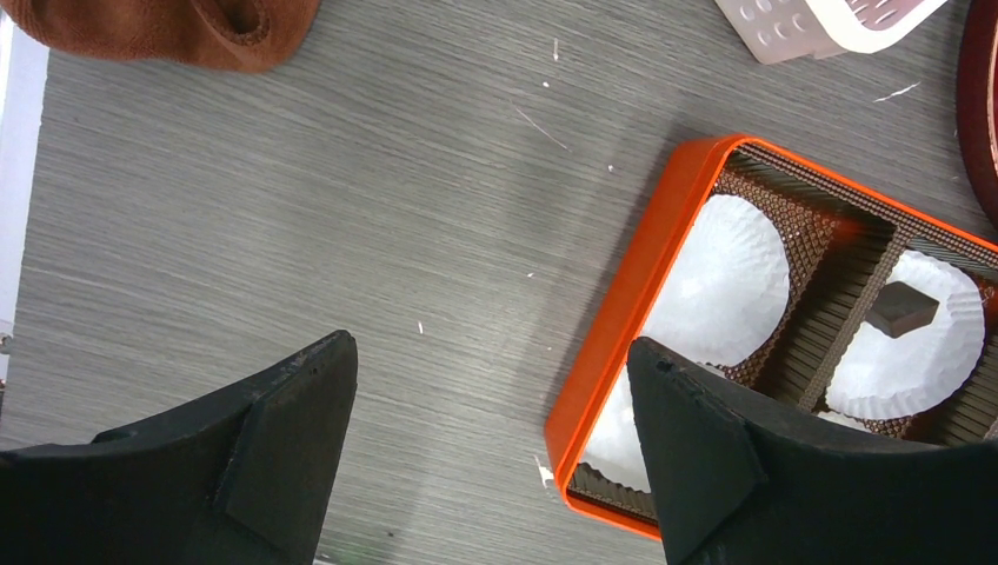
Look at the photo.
If the dark block @ 903,312 swapped spots with whatever lies at the centre of the frame, would the dark block @ 903,312 head right or left?
=> Left
If the gripper needs to retreat from the dark block @ 903,312, does it go left or right from the camera's viewpoint?
=> Left
